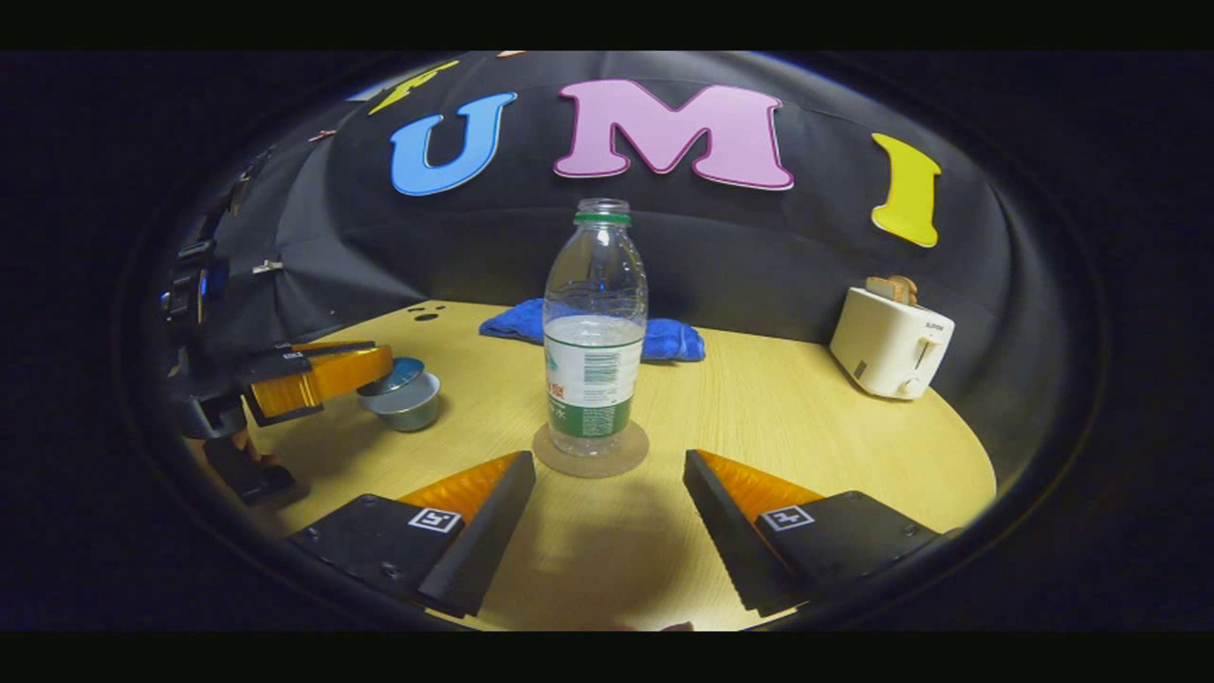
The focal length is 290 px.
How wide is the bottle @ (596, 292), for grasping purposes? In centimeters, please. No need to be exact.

6

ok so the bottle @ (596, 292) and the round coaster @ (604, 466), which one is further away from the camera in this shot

round coaster

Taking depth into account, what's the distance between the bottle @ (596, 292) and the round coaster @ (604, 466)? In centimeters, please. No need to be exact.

15

